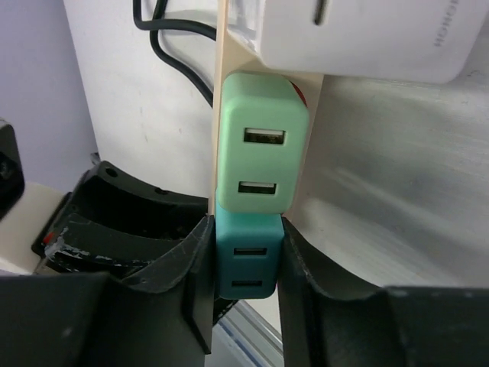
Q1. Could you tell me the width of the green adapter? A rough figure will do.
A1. about 27 mm

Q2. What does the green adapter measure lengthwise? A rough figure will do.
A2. about 51 mm

